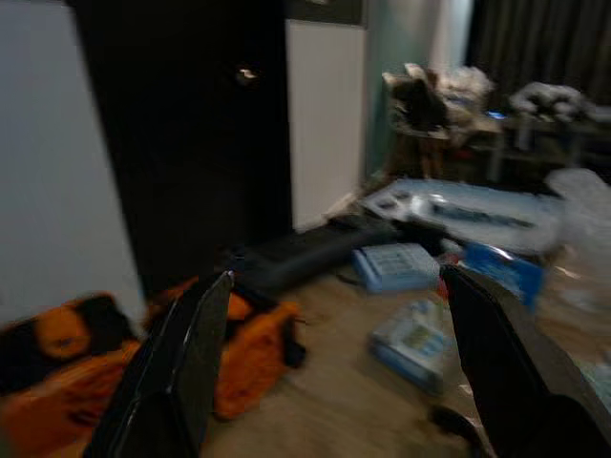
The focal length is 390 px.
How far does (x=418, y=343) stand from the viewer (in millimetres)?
334

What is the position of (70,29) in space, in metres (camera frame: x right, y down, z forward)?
(-0.529, -0.440, 0.865)

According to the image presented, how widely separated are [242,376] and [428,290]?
0.246 m

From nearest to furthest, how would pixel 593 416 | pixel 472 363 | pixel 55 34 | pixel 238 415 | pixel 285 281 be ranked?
pixel 593 416 → pixel 472 363 → pixel 238 415 → pixel 285 281 → pixel 55 34

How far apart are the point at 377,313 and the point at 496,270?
0.438 ft

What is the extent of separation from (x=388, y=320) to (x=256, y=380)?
167 millimetres

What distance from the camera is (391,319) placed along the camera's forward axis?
39.0 cm

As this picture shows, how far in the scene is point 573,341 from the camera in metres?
0.384

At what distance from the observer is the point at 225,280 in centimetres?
10.1

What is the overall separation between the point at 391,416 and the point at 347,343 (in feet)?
0.286

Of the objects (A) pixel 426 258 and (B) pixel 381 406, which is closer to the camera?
(B) pixel 381 406

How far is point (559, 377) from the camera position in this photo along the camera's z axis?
66 mm

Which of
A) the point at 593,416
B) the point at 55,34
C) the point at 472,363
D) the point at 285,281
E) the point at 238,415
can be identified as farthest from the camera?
the point at 55,34

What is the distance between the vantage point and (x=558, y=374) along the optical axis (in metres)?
0.067

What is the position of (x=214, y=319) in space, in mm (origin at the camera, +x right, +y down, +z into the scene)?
(-22, 23, 92)

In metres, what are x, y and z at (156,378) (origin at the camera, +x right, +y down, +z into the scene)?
(-0.027, 0.027, 0.068)

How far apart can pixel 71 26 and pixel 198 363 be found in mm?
1049

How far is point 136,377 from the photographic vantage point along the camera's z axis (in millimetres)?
69

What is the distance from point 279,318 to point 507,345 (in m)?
0.250

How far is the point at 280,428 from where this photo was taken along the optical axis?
0.927 ft

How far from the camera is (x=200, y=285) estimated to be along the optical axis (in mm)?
93

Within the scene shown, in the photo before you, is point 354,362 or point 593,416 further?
point 354,362

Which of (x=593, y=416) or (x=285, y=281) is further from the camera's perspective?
(x=285, y=281)
